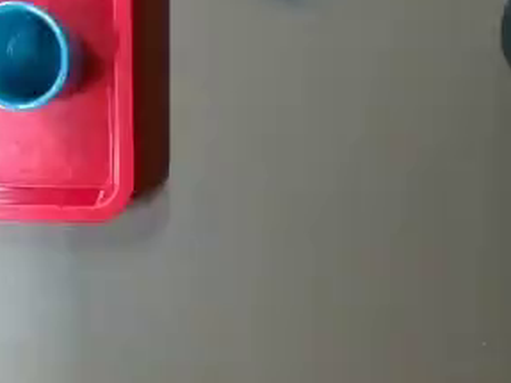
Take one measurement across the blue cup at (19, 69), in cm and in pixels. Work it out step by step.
Actual size ≈ 7.5 cm
Endpoints: (19, 2), (19, 109)
Apparent size = 109 − 2 = 107 px
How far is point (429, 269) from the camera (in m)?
0.56
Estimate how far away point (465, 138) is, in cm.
54.0
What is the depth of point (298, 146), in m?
0.55
